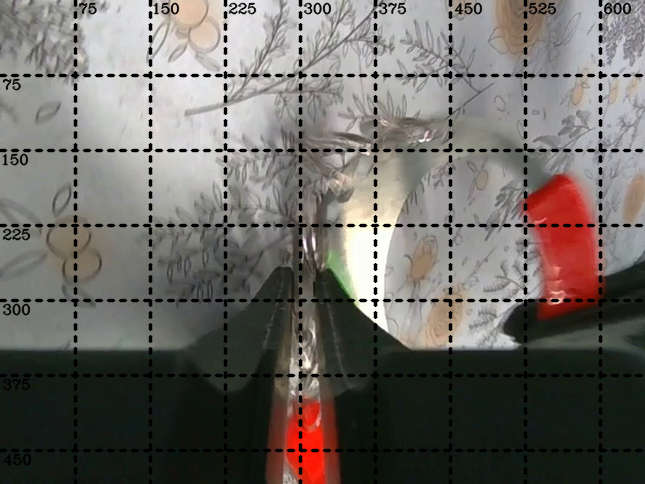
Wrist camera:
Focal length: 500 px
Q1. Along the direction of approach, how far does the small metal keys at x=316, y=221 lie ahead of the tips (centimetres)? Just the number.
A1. 2.0

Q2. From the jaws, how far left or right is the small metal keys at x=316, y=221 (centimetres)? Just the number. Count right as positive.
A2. +0.3

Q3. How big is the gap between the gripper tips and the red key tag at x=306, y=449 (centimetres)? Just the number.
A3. 7.4

